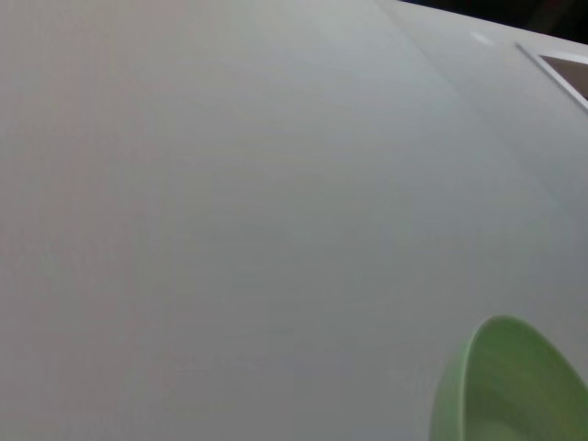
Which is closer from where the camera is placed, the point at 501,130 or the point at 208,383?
the point at 208,383

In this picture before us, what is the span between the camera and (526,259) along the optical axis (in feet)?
2.263

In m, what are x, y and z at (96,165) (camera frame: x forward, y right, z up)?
(0.521, -0.177, 0.053)

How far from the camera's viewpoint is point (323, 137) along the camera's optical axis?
701 mm

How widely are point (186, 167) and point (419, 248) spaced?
0.880 feet

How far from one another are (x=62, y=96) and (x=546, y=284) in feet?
1.900

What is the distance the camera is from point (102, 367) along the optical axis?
39.5 cm

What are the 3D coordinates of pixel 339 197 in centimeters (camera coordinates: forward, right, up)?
(62.8, 5.8, 2.8)

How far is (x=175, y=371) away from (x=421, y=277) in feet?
0.947

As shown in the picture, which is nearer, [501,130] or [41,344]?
[41,344]

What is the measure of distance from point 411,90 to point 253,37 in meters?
0.262

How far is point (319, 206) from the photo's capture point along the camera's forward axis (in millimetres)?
605

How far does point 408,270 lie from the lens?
58.9cm

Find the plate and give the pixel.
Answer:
[510, 387]

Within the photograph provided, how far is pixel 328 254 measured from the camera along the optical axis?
560mm

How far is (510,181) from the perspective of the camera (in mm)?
805

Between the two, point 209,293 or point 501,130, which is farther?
point 501,130

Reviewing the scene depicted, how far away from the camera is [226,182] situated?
0.574 meters
